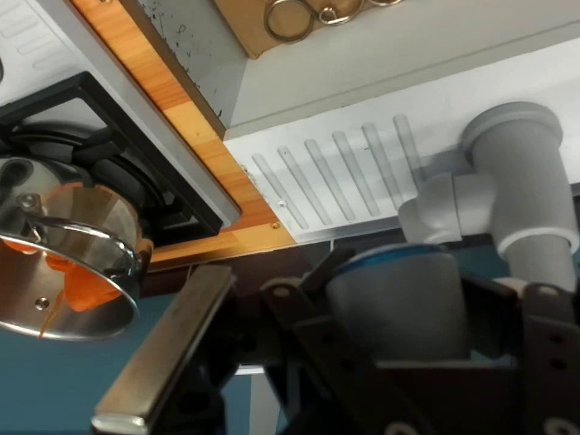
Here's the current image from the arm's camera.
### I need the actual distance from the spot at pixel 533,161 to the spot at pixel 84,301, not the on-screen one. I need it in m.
Looks like 0.260 meters.

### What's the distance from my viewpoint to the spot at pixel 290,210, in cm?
32.0 centimeters.

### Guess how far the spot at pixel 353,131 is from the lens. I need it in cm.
Approximately 26.4 centimeters.

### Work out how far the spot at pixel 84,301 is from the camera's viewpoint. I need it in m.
About 0.273 meters from the camera.

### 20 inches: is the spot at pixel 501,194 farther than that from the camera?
No

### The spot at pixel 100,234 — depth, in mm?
230 millimeters from the camera.

